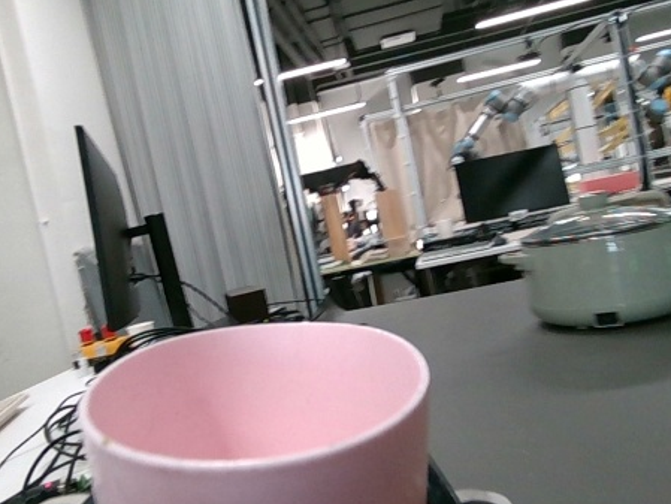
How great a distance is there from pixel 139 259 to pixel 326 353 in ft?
3.631

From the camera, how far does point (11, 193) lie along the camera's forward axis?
7.607ft

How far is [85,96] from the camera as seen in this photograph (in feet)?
8.660

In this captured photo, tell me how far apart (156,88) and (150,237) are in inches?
73.40

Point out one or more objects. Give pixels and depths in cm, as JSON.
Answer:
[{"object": "cup", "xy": [257, 474], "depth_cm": 8.6}]

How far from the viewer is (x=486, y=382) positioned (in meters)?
0.714

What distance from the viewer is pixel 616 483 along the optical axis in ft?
1.386

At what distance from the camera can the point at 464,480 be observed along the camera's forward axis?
0.474 metres

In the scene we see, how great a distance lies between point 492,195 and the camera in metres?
2.961

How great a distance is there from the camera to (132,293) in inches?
42.18

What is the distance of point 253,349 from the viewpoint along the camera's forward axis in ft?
0.489

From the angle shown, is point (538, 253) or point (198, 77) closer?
point (538, 253)

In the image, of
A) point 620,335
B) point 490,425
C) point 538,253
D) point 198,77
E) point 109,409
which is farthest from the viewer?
point 198,77

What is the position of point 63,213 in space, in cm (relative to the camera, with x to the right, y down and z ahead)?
(-109.6, -15.6, 230.1)

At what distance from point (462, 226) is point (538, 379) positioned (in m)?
2.485

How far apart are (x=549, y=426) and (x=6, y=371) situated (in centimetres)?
244.8

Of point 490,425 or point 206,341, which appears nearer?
point 206,341

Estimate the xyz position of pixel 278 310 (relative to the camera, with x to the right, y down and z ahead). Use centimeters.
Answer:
(-15.0, 15.3, 151.7)
